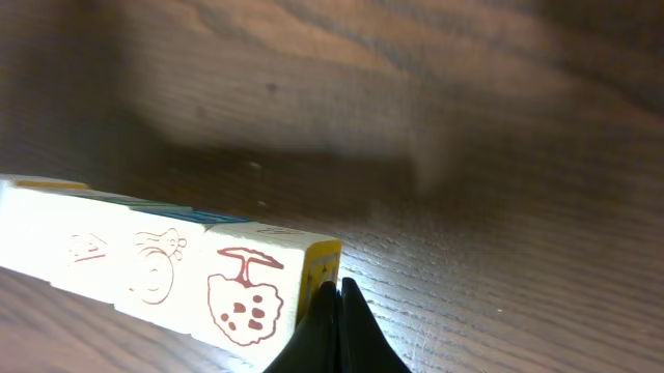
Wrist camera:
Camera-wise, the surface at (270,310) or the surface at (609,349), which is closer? The surface at (270,310)
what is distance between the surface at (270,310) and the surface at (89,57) 17.4 cm
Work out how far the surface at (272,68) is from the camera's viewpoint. 15.0 cm
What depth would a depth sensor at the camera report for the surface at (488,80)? 12.8 cm
